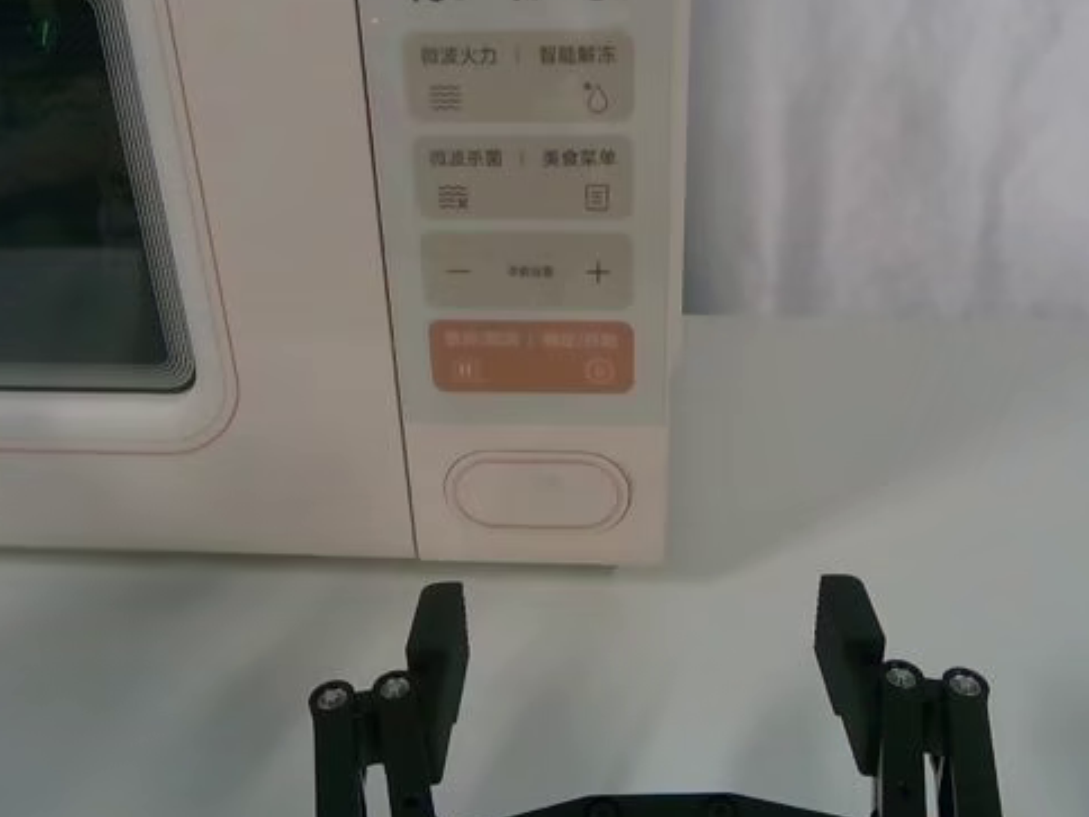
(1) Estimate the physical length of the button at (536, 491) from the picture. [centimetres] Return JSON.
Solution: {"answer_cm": 5.8}
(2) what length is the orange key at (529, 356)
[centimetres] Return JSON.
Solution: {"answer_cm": 5.9}
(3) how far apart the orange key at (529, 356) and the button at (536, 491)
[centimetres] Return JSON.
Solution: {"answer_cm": 4.7}
